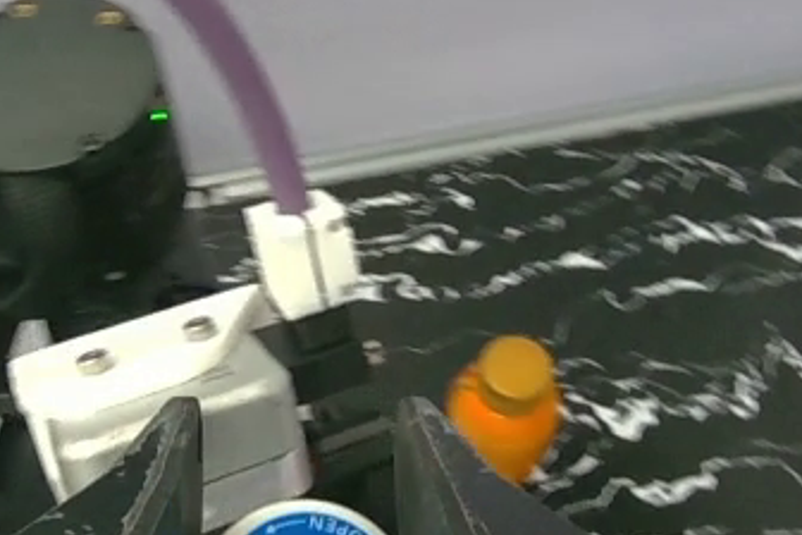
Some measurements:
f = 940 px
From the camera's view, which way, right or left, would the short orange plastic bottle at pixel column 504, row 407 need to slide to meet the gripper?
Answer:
Left.
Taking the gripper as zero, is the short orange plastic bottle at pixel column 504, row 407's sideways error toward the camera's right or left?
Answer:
Right.
